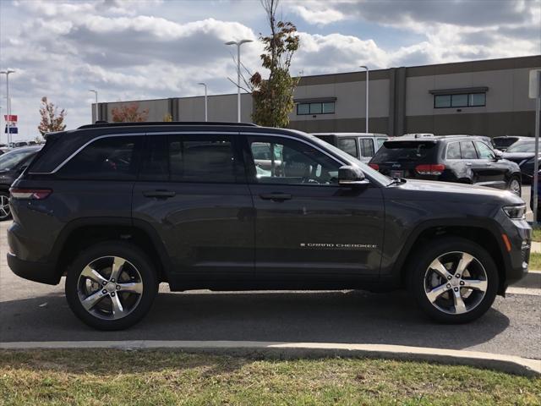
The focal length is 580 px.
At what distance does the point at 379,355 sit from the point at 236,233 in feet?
5.38

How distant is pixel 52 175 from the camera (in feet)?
16.9

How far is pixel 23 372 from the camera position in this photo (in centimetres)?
392

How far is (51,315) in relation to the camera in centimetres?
580

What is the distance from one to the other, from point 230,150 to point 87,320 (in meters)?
1.98

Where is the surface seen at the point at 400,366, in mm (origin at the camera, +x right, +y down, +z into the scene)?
(907, 1143, 4027)

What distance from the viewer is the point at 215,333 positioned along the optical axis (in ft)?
16.9

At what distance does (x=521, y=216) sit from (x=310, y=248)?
2014mm

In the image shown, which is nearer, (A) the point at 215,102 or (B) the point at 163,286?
(B) the point at 163,286

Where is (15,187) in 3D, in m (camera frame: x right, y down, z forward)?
(-2.28, -0.14, 5.15)

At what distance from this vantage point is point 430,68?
46.1m

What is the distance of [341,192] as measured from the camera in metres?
5.11

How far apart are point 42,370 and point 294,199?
7.92ft

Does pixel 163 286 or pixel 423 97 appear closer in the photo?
pixel 163 286

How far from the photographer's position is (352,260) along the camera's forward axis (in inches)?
203

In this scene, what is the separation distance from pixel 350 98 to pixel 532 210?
4039 centimetres

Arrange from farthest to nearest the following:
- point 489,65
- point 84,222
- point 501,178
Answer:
point 489,65 > point 501,178 > point 84,222

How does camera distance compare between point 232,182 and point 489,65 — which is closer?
point 232,182

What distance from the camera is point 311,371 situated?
12.9ft

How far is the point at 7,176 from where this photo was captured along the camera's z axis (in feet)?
41.6

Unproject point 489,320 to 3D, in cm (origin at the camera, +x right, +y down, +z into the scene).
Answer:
(209, 112, 550)

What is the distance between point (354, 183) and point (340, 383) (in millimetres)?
1892

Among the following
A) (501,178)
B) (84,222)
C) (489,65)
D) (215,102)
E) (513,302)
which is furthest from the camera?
(215,102)
